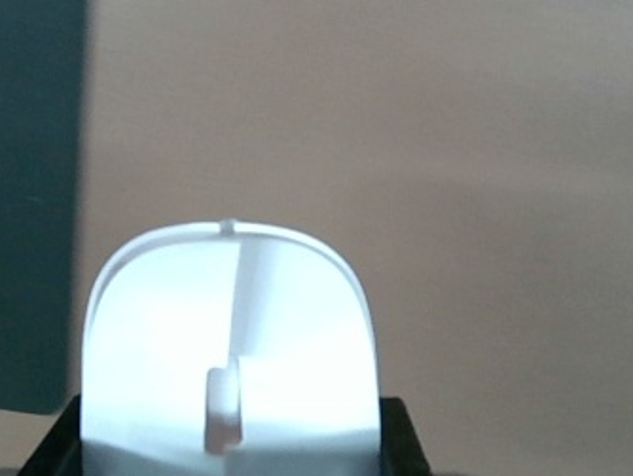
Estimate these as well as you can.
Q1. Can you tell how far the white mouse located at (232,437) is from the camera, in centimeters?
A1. around 13.0 cm

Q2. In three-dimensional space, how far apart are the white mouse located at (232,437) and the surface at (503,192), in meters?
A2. around 0.204 m

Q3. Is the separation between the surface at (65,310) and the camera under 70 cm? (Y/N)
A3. Y

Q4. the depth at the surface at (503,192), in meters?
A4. around 0.305 m

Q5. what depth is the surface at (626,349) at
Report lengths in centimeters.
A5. around 32.2 cm

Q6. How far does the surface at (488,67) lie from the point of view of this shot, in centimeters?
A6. around 29.1 cm

